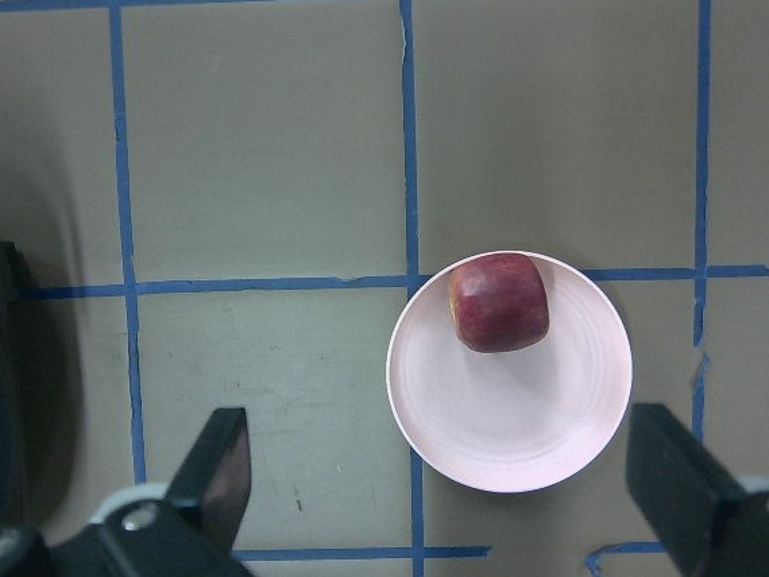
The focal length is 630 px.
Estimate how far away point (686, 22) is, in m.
0.512
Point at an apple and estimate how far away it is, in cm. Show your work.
Location: (501, 304)
Opposite edges: (490, 253), (503, 351)
Span in pixels = sqrt((503 - 490)^2 + (351 - 253)^2) = 99 px
Physical span: about 7.3 cm
Depth = focal length * physical span / span in pixels = 630 * 7.3 / 99 = 46.5 cm
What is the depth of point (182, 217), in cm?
53.0
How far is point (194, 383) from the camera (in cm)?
54.0
